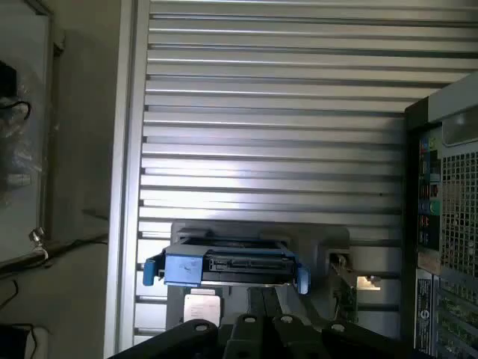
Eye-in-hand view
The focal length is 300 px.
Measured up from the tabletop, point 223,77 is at zero centimetres.
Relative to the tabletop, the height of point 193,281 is sixteen centimetres.
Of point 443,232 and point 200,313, point 200,313 is lower.
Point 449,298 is four centimetres above the tabletop.
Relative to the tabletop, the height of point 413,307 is two centimetres.
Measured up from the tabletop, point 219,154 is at zero centimetres.
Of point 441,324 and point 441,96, point 441,96 is higher.
